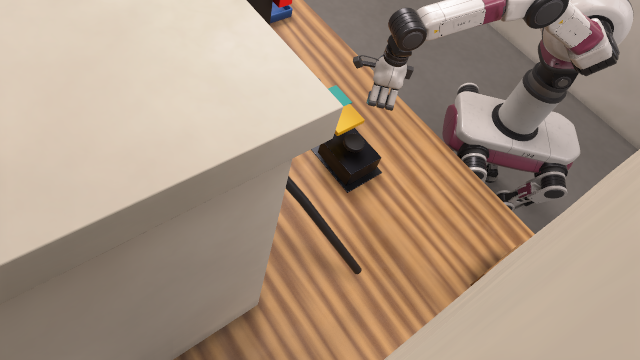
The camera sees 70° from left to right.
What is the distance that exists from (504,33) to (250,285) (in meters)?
2.874

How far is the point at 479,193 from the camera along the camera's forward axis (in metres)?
1.421

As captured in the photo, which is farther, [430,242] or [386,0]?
[386,0]

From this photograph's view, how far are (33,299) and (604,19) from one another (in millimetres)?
1468

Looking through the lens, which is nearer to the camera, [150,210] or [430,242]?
[150,210]

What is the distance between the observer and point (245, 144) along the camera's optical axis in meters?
0.464

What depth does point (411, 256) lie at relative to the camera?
1.255 metres

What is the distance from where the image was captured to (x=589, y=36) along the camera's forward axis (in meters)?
1.158

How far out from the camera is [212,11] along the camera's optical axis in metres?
0.564

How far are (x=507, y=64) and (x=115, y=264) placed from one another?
298.0cm

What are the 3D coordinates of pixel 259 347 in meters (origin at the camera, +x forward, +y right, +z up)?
(1.052, -0.138, -0.382)

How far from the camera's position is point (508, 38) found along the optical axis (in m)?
3.131

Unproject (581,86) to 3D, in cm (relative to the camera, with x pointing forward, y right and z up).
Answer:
(287.9, 163.4, 58.4)

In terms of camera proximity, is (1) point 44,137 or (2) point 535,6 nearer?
(1) point 44,137

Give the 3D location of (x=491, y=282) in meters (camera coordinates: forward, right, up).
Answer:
(0.188, 0.070, -0.042)

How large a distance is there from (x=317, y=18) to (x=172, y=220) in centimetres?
138.0

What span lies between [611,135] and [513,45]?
0.851m

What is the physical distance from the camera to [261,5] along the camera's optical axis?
2.232ft

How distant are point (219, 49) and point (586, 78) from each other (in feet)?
9.625

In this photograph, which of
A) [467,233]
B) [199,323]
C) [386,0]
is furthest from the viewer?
[386,0]

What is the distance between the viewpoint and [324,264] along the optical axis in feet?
3.918

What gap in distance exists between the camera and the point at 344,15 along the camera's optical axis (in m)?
2.950

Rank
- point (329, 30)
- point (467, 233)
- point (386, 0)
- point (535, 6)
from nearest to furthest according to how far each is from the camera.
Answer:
point (535, 6) < point (467, 233) < point (329, 30) < point (386, 0)
